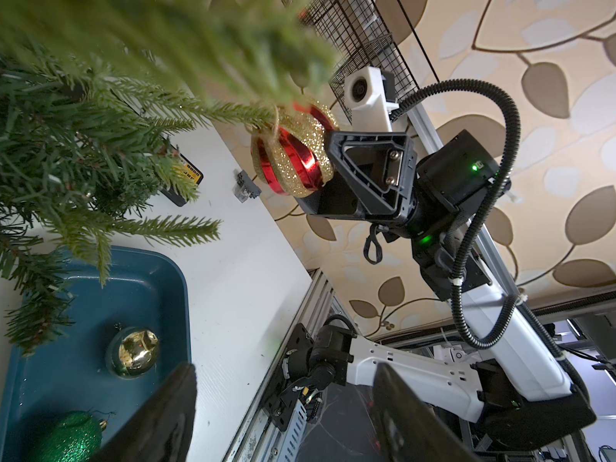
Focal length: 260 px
Q: Give your best guess for how wide the shiny gold ball near (131, 357) is. A rough figure will do. Write numbers in words.
A: two inches
Q: depth from camera for the shiny gold ball near (131, 357)
A rough figure will do. Write numbers in words.
A: twelve inches
Q: Please compute the straight-line distance between the glittery green ball near (72, 440) and the shiny gold ball near (131, 357). A rough figure will do. Write numbers in words.
A: three inches
